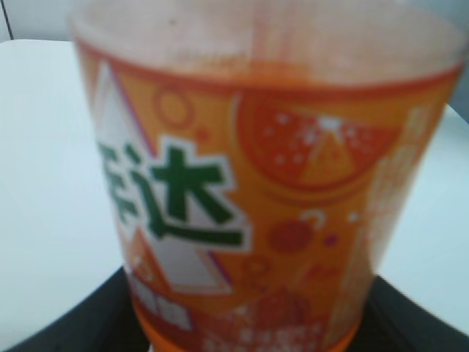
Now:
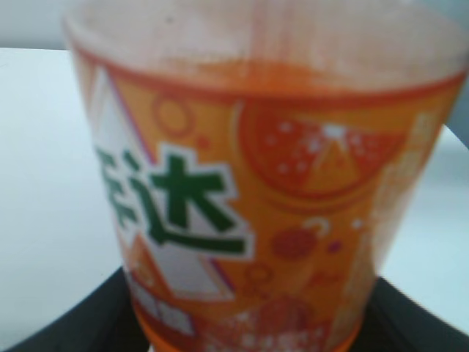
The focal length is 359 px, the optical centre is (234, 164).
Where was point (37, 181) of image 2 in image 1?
[89, 153]
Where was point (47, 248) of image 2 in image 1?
[107, 205]
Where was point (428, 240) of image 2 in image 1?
[431, 204]
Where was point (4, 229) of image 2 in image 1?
[67, 190]
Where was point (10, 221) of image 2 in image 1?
[71, 184]
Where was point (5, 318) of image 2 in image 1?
[80, 255]
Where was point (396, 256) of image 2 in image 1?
[404, 215]
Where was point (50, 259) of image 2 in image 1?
[111, 213]
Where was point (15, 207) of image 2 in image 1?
[74, 173]
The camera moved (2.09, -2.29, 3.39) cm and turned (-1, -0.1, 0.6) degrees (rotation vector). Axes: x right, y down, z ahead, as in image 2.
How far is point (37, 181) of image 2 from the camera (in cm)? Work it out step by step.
Match in image 1: (89, 153)
Lens distortion: small
With the camera's turn undone = (89, 153) rotated by (1, 0.1, -0.6) degrees = (89, 148)
Parallax in x = 89 - 37 = 52 px
Pixels from centre = 89 - 234 = -145 px
Depth = (focal length · move right - pixels from centre · move ahead) / parallax = (359 · 2.09 - (-145) · 3.39) / 52 = (750.31 - (-491.55)) / 52 = 1241.86 / 52 = 23.9 cm
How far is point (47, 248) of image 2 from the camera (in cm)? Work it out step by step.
Match in image 1: (107, 205)
Lens distortion: small
With the camera's turn undone = (107, 205) rotated by (1, 0.1, -0.6) degrees = (108, 200)
Parallax in x = 108 - 47 = 61 px
Pixels from centre = 108 - 234 = -126 px
Depth = (focal length · move right - pixels from centre · move ahead) / parallax = (359 · 2.09 - (-126) · 3.39) / 61 = (750.31 - (-427.14)) / 61 = 1177.45 / 61 = 19.3 cm
